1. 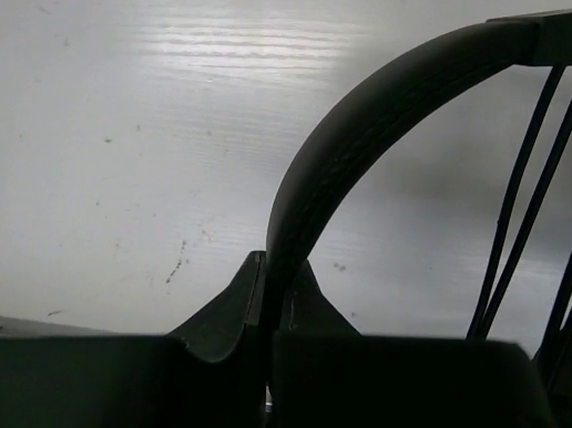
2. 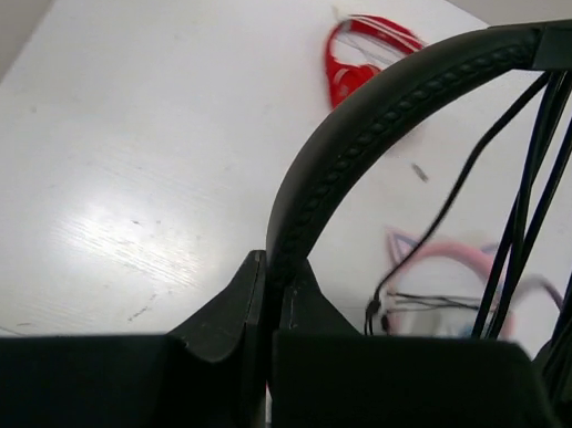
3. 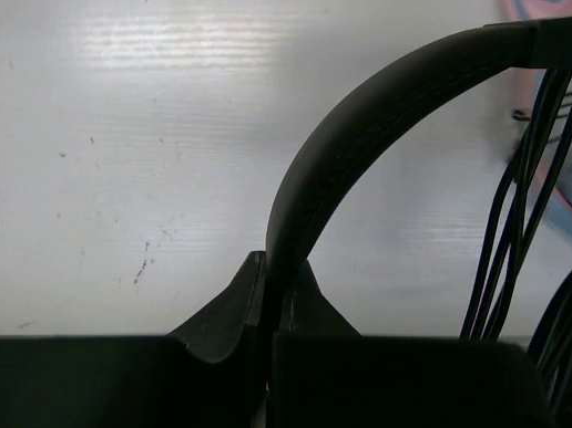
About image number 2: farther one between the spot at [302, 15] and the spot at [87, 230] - The spot at [302, 15].
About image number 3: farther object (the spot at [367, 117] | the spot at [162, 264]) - The spot at [162, 264].
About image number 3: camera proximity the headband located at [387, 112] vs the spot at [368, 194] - The headband located at [387, 112].
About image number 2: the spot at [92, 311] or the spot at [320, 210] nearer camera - The spot at [320, 210].
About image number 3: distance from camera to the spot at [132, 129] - 321 millimetres.
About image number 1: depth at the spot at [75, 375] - 33 millimetres.
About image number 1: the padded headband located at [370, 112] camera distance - 103 millimetres.
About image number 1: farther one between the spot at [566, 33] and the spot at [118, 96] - The spot at [118, 96].
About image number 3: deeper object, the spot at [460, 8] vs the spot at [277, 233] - The spot at [460, 8].
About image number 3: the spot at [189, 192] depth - 338 millimetres.
